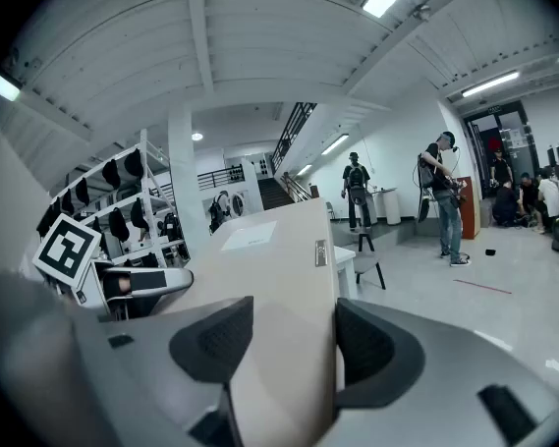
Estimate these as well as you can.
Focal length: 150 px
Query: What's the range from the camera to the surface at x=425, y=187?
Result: 1204 mm
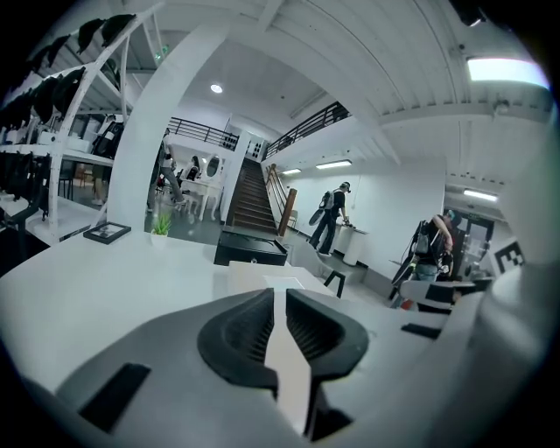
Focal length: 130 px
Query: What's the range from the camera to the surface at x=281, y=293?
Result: 271 mm
